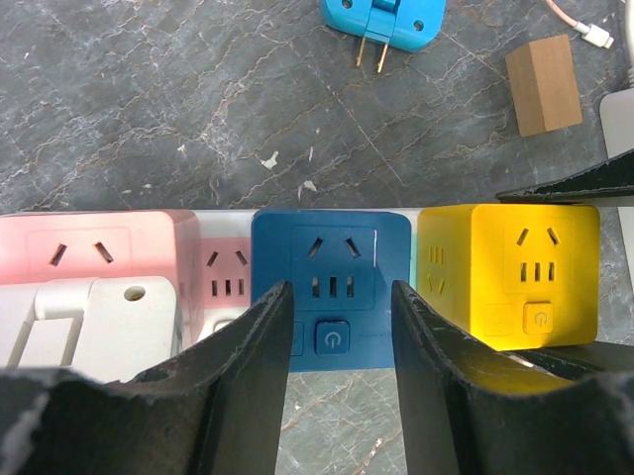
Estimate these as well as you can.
### From the camera's view, which way, left or right, would the gripper need to slide to meet the pastel power strip at <95, 326>?
[A] right [B] left
[B] left

### Suppose the picture is reflected across a vertical line. Would the pastel power strip at <95, 326> then sit to the left or right of the blue plug at <337, 251>?
[A] left [B] right
[B] right

### A curtain drawn sideways across the camera's view hides the yellow plug at <506, 254> sooner than the blue plug at <337, 251>. Was it drawn from the left or right?
[A] left [B] right
[B] right

### Which direction, right or left, should a viewer glance to move from the pink adapter at <37, 246> over to the yellow plug at <506, 254> in this picture?
[A] left [B] right
[B] right

### Cropping in from just one edge, from which edge, bottom or top, would the pastel power strip at <95, 326> survive longer than the pink adapter at <37, 246>?
[A] top [B] bottom
[A] top

### If the picture were flipped upside down, would the pastel power strip at <95, 326> be below the pink adapter at <37, 246>?
[A] no [B] yes
[A] no

